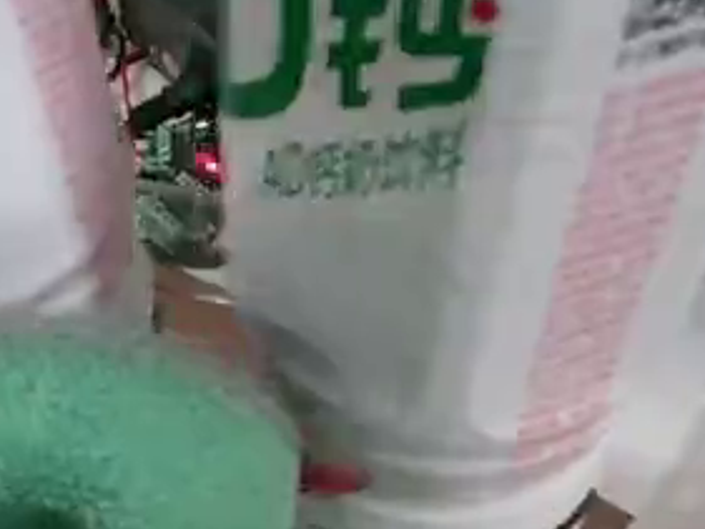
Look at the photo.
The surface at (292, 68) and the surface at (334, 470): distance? Best guess: 6.5 cm.
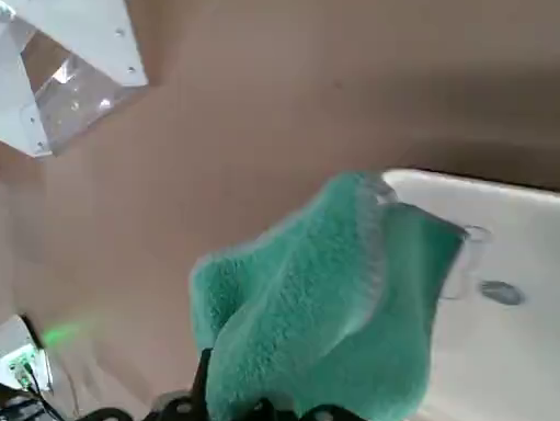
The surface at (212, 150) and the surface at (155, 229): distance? Best guess: 17.8 cm.
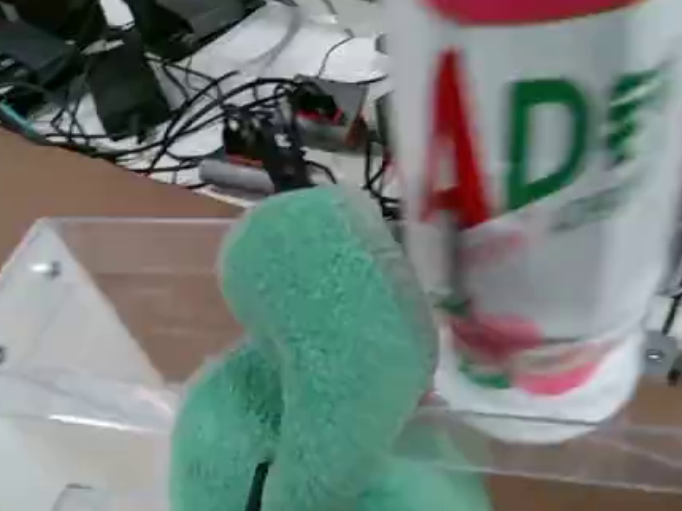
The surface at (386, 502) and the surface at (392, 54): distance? Best guess: 9.7 cm.
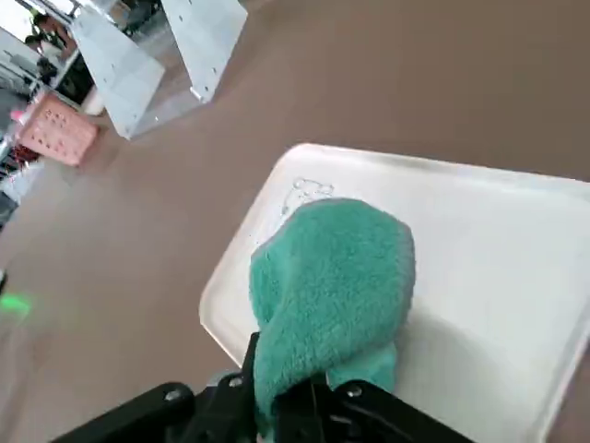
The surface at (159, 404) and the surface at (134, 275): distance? Best guess: 49.3 cm.
